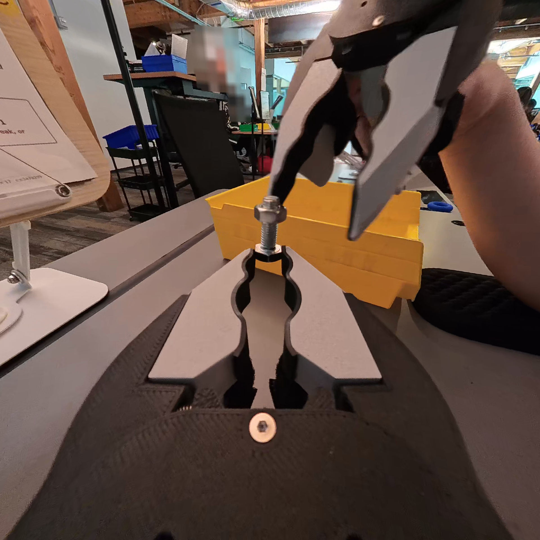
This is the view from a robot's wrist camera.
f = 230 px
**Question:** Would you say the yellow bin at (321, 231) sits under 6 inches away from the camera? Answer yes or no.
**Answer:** no

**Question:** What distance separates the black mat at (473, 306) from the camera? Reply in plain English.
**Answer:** From where the picture was taken, the black mat at (473, 306) is about 10.5 inches away.

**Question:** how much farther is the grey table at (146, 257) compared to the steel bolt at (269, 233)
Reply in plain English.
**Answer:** With the steel bolt at (269, 233) set to zero depth, the grey table at (146, 257) sits at 10.4 inches.

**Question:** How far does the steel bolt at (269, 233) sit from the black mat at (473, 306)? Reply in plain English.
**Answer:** The steel bolt at (269, 233) lies at a distance from the black mat at (473, 306) of about 11.2 inches.

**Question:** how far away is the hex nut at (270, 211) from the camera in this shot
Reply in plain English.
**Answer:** The distance from the camera to the hex nut at (270, 211) is 4.8 inches.

